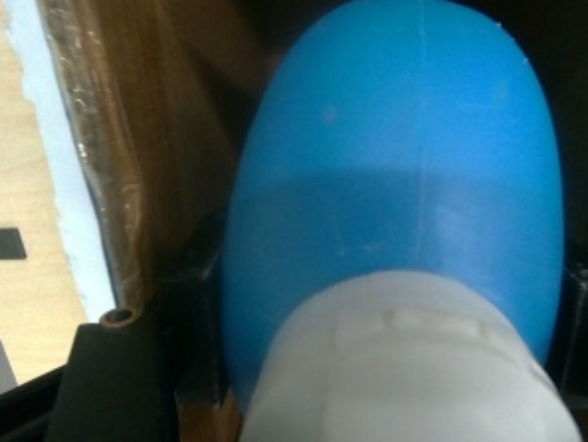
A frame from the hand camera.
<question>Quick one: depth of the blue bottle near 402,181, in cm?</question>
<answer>6.4</answer>
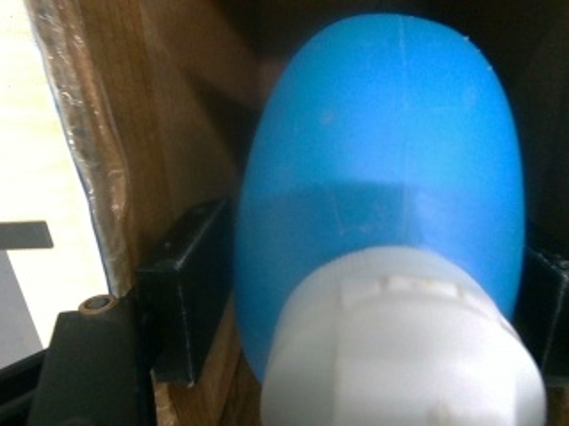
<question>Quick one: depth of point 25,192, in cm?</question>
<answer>28.2</answer>
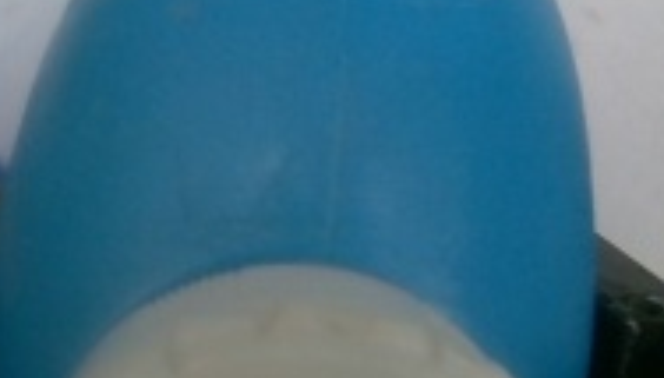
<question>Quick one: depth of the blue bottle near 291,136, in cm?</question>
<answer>7.1</answer>
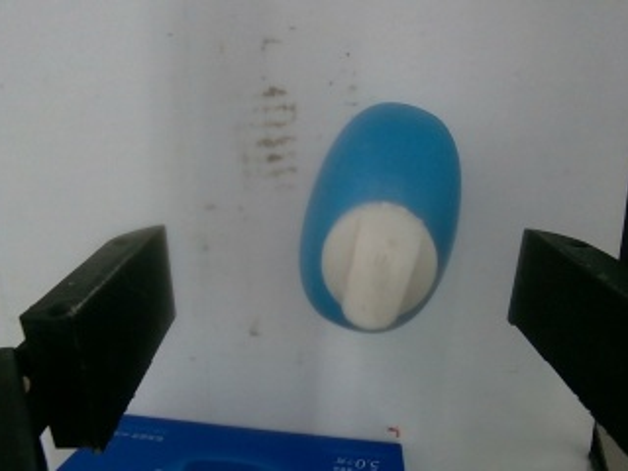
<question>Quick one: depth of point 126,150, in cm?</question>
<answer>31.4</answer>
